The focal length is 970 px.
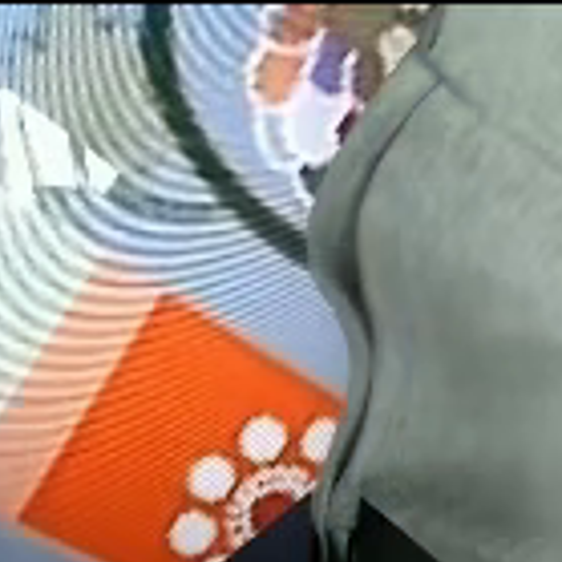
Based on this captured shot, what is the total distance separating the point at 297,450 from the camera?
0.932ft

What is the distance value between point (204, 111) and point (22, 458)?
106 mm

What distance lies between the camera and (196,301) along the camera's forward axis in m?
0.267

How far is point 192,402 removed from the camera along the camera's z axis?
273 mm

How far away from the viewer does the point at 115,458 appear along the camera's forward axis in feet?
0.892

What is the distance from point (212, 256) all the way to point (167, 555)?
0.090 m

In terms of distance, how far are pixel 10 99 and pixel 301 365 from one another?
105mm

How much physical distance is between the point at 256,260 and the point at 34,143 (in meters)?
0.065

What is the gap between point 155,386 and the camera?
0.270 meters

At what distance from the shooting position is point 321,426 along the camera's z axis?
0.931 ft

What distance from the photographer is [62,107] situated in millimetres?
247

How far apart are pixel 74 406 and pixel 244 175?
7.8cm

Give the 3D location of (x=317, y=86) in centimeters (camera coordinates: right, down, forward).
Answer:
(1.0, -5.1, 26.1)

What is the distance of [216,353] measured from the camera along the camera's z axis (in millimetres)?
272

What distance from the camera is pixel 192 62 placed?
0.826ft

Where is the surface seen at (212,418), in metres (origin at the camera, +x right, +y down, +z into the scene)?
(-0.020, 0.039, 0.276)

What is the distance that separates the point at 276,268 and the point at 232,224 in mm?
18

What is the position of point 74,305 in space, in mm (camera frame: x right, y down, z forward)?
(-54, 7, 260)
